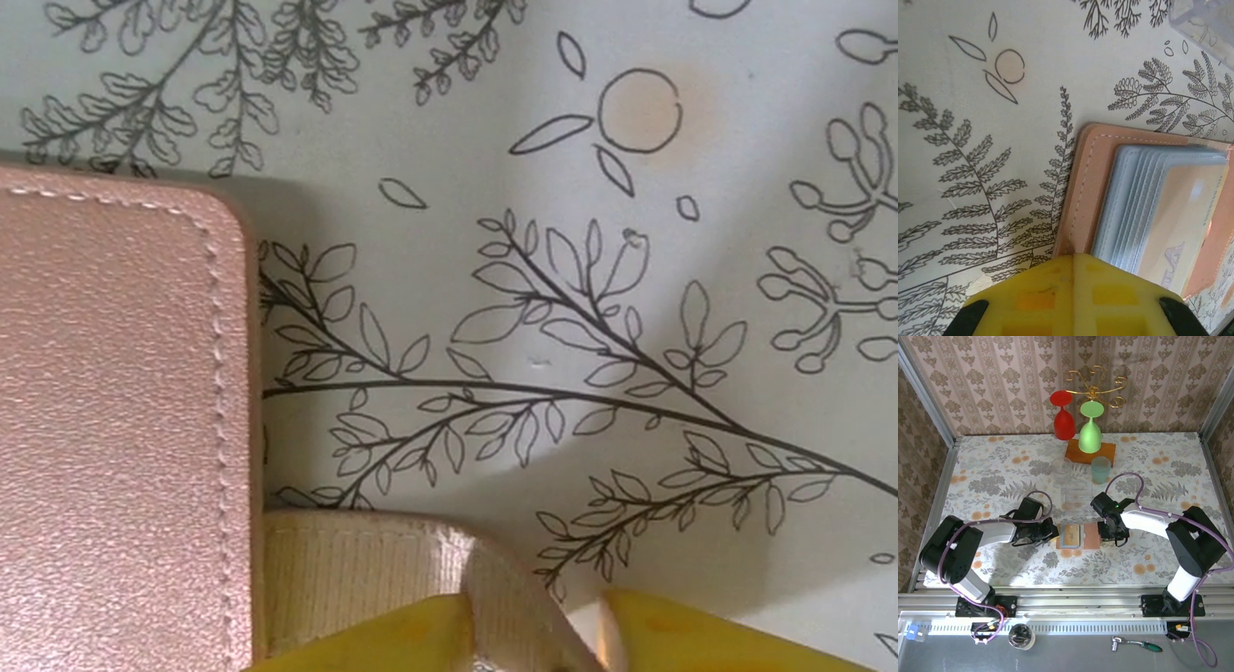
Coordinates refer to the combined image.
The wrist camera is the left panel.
(1) How far should the fingers shift up or down, in the wrist frame, to be in line with the snap strap located at [359, 578] (cm)?
Solution: 0.8 up
(2) Should the jaws be shifted right to match up with the snap strap located at [359, 578]? Reply YES or NO.
Solution: NO
